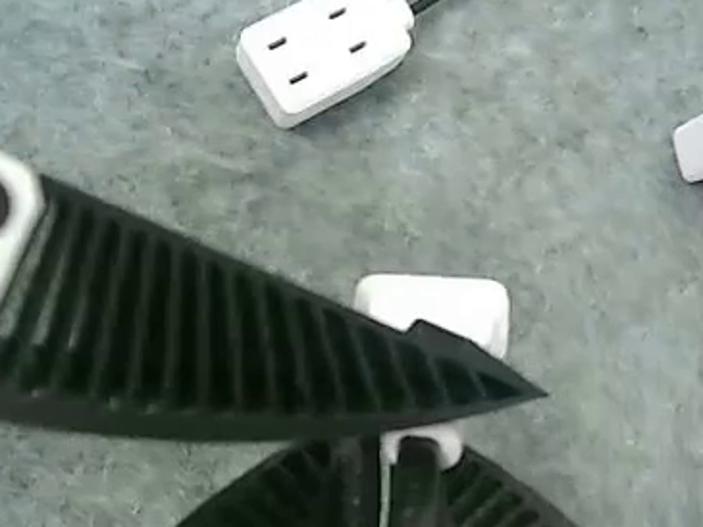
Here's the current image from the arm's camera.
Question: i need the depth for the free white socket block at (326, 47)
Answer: 273 mm

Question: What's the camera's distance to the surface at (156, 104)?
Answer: 281 mm

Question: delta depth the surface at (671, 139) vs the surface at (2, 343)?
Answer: 235 mm

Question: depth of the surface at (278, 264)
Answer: 281 mm

